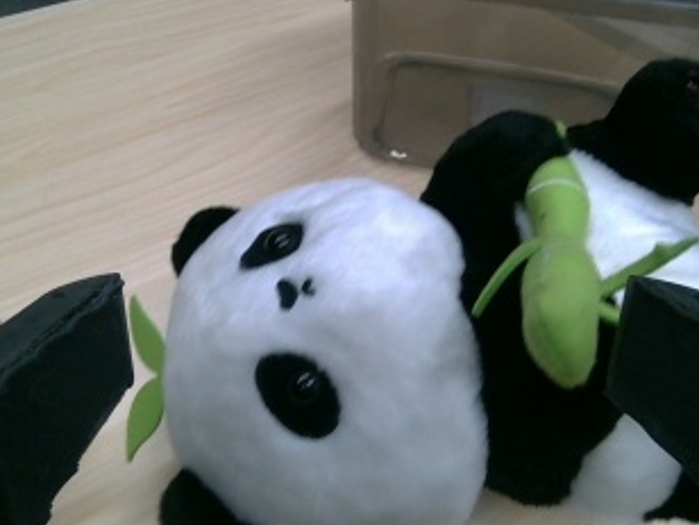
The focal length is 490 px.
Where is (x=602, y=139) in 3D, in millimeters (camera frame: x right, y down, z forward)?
(94, -46, 189)

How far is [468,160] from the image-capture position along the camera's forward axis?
18.2 centimetres

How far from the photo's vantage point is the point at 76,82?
353 mm

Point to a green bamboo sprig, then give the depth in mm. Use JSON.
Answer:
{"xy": [561, 276], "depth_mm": 120}

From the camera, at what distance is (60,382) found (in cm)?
6.4

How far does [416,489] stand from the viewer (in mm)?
136

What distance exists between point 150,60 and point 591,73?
0.306m

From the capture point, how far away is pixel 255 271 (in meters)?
0.154

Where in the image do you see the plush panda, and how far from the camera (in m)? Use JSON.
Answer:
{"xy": [377, 369], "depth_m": 0.135}

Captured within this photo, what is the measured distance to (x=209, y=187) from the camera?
303 millimetres

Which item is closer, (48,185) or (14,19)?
(48,185)

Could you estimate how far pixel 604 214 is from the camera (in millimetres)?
173

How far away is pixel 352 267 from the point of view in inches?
5.46

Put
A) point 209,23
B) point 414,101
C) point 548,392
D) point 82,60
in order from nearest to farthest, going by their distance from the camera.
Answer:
point 548,392, point 414,101, point 82,60, point 209,23

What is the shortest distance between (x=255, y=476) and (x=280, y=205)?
0.300 ft

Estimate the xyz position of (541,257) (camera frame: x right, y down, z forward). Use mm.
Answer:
(49, -1, 129)

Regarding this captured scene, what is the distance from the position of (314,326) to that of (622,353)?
0.077m

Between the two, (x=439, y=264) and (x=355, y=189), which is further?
(x=355, y=189)

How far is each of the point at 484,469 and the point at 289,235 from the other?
0.095 m
